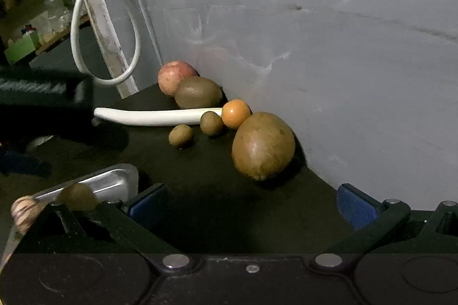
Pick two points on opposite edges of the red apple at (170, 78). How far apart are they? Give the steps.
True span: about 6.0 cm
Endpoints: (159, 87), (189, 64)
Span in the image = sqrt((189 - 159)^2 + (87 - 64)^2) = 38 px
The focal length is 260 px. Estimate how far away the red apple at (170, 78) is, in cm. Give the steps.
Distance from the camera = focal length * true span / span in the image = 260 * 6.0 / 38 = 41.1 cm
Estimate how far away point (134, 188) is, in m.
0.230
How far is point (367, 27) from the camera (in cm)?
12.0
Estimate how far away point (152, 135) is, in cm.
33.4
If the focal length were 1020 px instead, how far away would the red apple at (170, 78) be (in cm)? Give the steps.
Distance from the camera = focal length * true span / span in the image = 1020 * 6.0 / 38 = 161.1 cm
